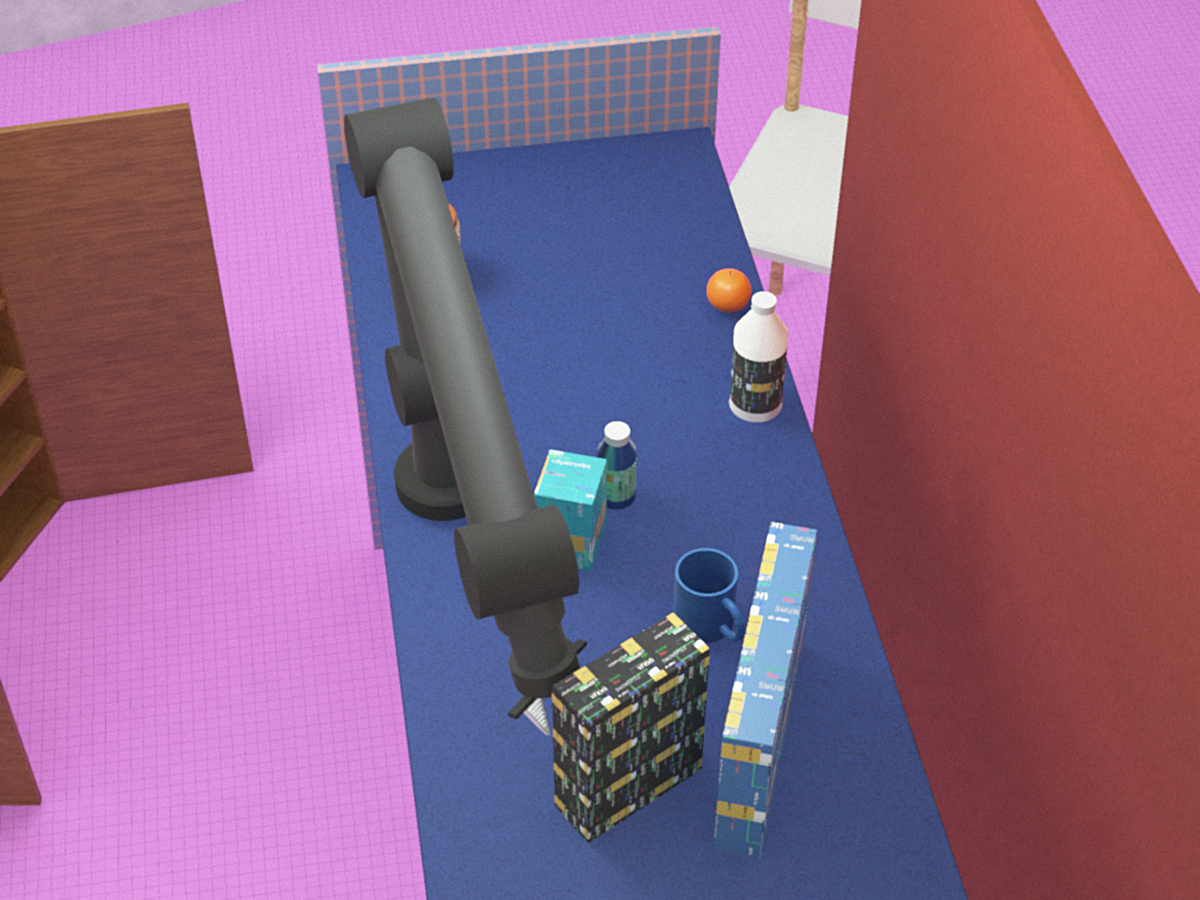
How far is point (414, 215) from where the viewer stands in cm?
219.4

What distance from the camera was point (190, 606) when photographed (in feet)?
11.570

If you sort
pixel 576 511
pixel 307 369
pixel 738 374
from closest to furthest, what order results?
pixel 576 511, pixel 738 374, pixel 307 369

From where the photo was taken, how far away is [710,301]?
2.753 meters

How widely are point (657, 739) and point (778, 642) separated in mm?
166

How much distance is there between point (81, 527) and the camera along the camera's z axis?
365.3 centimetres

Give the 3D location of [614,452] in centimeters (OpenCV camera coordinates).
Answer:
(1.8, 0.3, 245.1)

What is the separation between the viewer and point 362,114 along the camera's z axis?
2.251 m

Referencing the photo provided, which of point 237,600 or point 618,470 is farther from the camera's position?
point 237,600

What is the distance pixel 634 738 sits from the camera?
2.102 metres

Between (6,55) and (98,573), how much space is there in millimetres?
1637

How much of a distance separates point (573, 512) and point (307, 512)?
55.08 inches

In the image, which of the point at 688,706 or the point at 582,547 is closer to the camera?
the point at 688,706

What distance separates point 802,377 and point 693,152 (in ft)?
3.275

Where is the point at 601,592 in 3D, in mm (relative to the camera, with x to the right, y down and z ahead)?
(2, 171, 2422)

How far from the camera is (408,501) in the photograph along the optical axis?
2.494m

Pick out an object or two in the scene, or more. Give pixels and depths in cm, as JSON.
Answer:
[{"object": "bottle", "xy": [619, 465], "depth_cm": 245.7}, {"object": "mug", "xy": [708, 595], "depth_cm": 230.7}]

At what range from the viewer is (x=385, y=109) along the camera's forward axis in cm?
225.9
